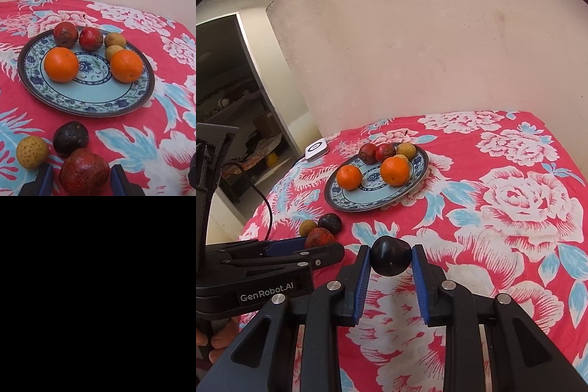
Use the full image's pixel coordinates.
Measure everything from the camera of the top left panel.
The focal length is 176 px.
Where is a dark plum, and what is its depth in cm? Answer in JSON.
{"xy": [70, 139], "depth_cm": 12.3}
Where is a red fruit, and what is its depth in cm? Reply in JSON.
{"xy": [83, 176], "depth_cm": 10.2}
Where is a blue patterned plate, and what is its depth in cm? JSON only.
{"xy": [96, 102], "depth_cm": 16.3}
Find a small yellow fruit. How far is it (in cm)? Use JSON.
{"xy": [32, 151], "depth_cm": 11.3}
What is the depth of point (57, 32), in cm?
18.1
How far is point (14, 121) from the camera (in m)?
0.145
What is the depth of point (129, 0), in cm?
30.6
